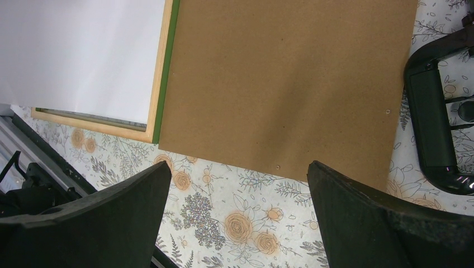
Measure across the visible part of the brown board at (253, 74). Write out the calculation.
Physical size ≈ 30.2 cm
Opposite edges: (171, 62), (401, 96)
Apparent size = √((401 − 171)² + (96 − 62)²) = 232 px
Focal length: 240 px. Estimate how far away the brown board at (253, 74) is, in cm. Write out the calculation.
Distance from the camera = focal length × physical size / apparent size = 240 × 30.2 / 232 = 31.2 cm
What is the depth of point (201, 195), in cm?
34.1
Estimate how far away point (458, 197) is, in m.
0.226
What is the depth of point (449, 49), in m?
0.206
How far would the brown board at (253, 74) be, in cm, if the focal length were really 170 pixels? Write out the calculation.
Distance from the camera = focal length × physical size / apparent size = 170 × 30.2 / 232 = 22.1 cm
